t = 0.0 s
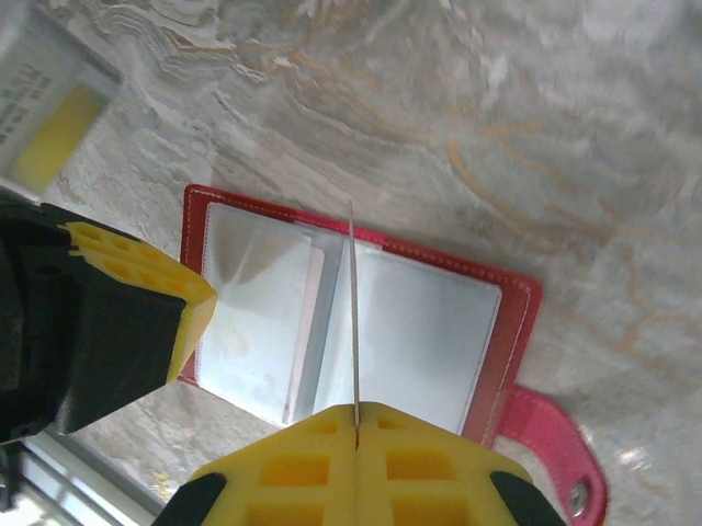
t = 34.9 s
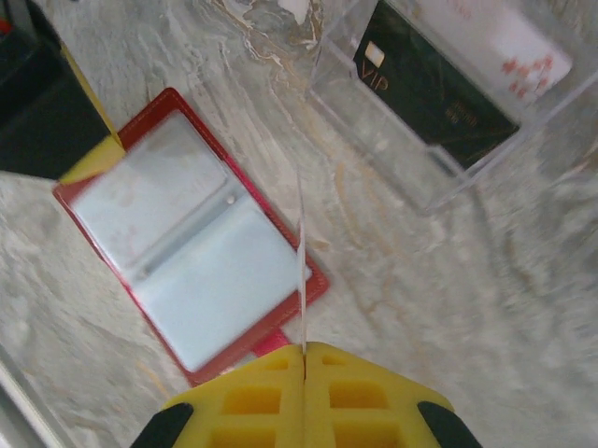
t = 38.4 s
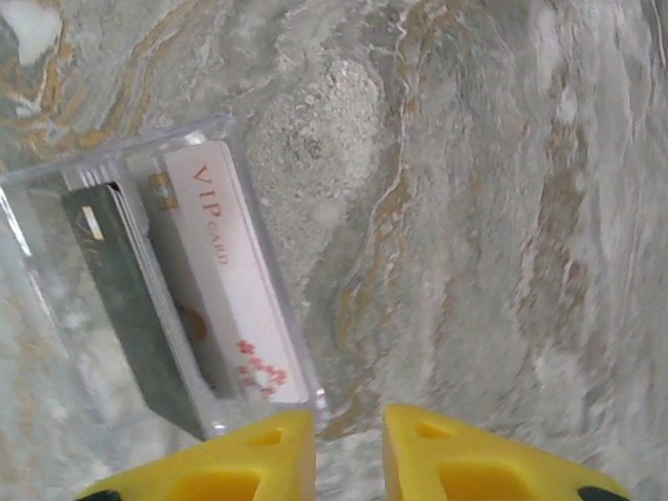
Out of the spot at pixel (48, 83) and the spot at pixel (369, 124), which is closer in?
spot at pixel (48, 83)
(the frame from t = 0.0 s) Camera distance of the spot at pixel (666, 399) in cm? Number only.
13.6
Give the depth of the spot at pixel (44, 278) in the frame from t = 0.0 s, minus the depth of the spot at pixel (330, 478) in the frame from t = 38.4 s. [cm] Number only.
-12.9
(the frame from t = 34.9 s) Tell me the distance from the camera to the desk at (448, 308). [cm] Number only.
20.8
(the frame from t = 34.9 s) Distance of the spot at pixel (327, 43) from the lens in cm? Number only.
22.4
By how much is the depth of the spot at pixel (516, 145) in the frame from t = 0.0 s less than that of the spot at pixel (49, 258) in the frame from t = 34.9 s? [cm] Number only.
9.5
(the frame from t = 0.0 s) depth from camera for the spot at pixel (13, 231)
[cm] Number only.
13.3
